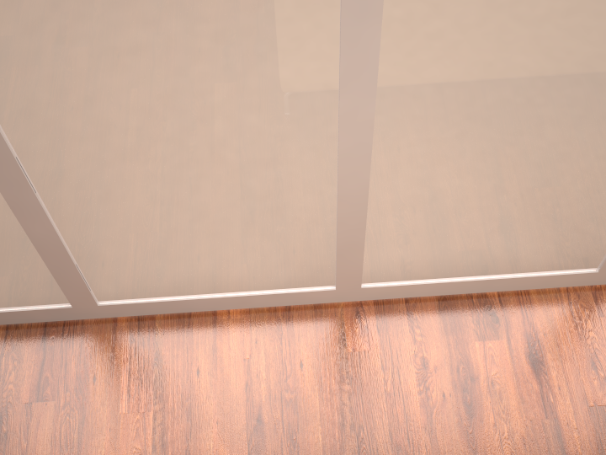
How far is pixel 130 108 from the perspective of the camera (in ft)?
6.70

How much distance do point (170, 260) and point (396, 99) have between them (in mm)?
1029

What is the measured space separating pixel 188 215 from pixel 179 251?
0.21 meters

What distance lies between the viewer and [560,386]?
2.74 meters

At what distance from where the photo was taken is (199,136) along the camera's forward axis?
7.03 ft

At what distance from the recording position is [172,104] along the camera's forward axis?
2040 mm

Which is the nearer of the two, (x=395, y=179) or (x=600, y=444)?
(x=395, y=179)

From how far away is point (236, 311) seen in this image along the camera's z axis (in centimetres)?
297

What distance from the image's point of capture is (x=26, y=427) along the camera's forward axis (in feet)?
8.87

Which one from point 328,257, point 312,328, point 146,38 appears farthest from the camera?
point 312,328

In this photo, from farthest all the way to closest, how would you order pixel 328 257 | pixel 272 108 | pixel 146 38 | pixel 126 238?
pixel 328 257, pixel 126 238, pixel 272 108, pixel 146 38

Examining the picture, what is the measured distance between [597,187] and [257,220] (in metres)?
1.11

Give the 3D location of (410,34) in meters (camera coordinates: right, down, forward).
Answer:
(0.26, -0.47, 1.90)

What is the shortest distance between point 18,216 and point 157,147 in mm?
563

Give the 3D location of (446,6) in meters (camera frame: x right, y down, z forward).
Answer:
(0.34, -0.51, 1.84)

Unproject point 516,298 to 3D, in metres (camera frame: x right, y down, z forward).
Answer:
(0.85, 0.28, 2.96)

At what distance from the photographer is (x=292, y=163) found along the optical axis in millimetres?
2262

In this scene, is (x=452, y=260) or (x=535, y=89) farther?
(x=452, y=260)

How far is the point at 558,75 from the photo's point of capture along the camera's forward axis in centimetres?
204

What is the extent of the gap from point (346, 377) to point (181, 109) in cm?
124

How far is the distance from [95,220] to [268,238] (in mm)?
571

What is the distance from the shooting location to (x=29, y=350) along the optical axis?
9.49 ft

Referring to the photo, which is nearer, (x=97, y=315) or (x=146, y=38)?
(x=146, y=38)
